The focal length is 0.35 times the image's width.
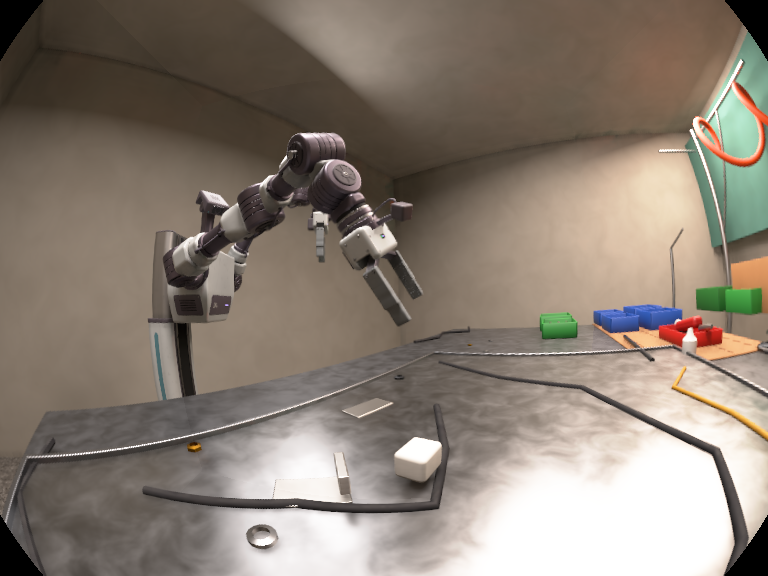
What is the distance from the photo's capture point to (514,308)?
3001 mm

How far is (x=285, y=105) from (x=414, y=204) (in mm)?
2308

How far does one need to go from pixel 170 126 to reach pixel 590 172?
4.333m

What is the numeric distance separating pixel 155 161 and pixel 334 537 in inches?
90.81

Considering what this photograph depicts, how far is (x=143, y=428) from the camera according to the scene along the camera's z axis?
12.58 inches

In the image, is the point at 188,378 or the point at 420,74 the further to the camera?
the point at 420,74

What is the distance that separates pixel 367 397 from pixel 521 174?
3.417m

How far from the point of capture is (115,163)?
104.1cm

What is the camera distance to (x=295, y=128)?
2453mm

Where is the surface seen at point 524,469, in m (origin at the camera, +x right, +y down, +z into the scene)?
(0.171, 0.221, 0.244)

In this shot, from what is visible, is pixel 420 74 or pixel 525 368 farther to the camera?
pixel 420 74

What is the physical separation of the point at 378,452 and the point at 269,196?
19.38 inches

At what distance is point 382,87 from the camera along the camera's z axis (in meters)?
1.989

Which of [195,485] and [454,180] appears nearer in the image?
[195,485]

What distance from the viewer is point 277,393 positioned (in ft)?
2.116

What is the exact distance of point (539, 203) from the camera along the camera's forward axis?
9.229 ft

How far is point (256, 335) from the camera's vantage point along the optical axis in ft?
6.725

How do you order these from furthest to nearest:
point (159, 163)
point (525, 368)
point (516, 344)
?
point (159, 163) → point (516, 344) → point (525, 368)

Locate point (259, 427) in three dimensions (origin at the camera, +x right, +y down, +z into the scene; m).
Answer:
(-0.220, 0.246, 0.395)

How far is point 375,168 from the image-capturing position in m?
3.648

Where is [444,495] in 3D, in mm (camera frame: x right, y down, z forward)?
(65, 225, 225)

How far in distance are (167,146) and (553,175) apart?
157.37 inches

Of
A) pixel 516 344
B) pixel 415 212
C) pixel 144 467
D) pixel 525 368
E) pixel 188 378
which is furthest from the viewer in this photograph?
pixel 415 212
